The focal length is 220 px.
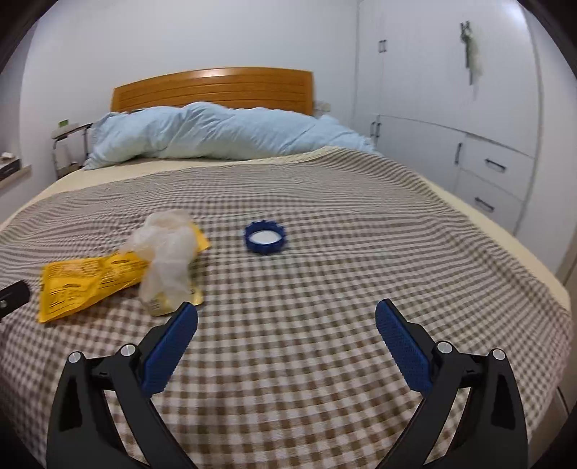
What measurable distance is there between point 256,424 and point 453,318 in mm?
211

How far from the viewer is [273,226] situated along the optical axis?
30.0cm

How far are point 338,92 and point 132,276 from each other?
2.132 meters

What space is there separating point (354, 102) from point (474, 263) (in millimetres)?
2018

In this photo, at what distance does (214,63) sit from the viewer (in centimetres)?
134.1

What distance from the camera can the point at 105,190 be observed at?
0.478 metres

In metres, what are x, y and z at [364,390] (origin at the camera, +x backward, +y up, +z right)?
(-0.123, -0.107, 0.055)

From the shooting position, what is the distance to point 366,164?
25.30 inches

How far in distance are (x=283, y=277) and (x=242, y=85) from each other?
180.6 centimetres

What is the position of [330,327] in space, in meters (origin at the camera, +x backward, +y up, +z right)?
(-0.178, -0.076, 0.038)

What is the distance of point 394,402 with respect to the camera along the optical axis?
11.1 cm

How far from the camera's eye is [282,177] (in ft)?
1.781

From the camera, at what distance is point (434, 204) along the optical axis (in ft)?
1.476

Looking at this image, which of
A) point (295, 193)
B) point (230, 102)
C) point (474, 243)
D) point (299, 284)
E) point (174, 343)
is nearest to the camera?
point (174, 343)

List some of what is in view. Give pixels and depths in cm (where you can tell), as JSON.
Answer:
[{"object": "blue bottle cap", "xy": [265, 237], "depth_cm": 28.7}, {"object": "crumpled clear plastic glove", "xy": [166, 253]}, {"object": "rumpled light blue duvet", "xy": [216, 130], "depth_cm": 68.1}, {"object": "flat yellow printed wrapper", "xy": [83, 284]}, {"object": "checked bedspread", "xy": [342, 260], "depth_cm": 25.9}, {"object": "small gold packet", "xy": [162, 306], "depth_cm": 17.3}]

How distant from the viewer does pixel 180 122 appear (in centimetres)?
70.5

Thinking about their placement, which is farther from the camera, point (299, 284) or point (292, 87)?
point (292, 87)

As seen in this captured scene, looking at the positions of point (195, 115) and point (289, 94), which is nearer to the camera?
point (195, 115)
